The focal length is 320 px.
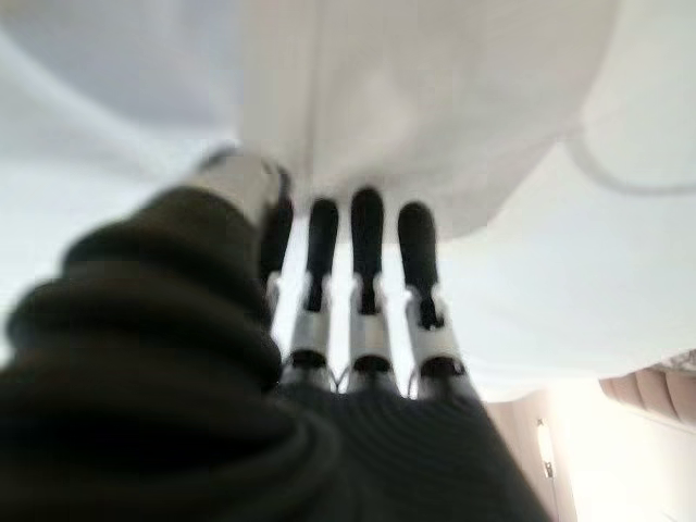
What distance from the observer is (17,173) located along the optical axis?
0.401ft

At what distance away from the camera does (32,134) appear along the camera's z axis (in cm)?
11.1

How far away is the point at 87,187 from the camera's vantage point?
0.427 ft

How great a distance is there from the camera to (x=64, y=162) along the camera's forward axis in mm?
120

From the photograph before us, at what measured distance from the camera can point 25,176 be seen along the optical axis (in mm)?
123

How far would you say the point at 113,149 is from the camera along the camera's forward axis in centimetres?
11.6

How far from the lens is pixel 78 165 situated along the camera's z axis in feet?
0.399

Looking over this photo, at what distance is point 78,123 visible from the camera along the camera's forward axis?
0.108 meters
